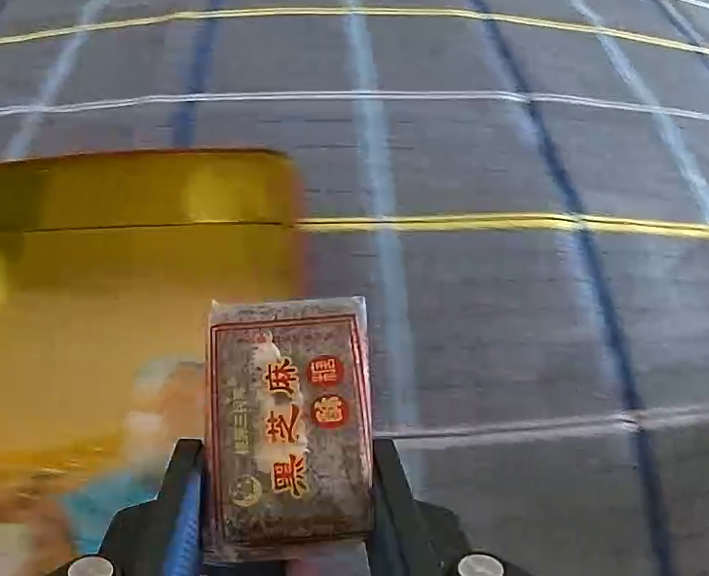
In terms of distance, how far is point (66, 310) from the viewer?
0.819 ft

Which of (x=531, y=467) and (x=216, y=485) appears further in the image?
(x=531, y=467)

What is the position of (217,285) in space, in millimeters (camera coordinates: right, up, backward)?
(-61, 1, -263)

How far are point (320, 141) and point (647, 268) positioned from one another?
0.615 ft

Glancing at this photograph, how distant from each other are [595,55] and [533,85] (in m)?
0.085

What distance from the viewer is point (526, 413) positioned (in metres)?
0.234

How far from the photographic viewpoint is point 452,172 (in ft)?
1.028

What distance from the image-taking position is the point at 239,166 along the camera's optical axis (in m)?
0.248

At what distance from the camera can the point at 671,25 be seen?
1.529 ft

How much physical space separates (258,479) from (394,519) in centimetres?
2.9

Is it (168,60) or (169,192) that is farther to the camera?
(168,60)

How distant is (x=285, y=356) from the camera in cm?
11.6

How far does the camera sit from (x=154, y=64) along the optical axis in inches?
14.43

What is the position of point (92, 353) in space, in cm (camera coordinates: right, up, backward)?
(-11.2, -2.8, -23.8)

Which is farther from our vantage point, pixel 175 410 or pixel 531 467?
pixel 531 467

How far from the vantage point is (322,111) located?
34.0 centimetres

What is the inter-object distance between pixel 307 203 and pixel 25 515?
19.5cm
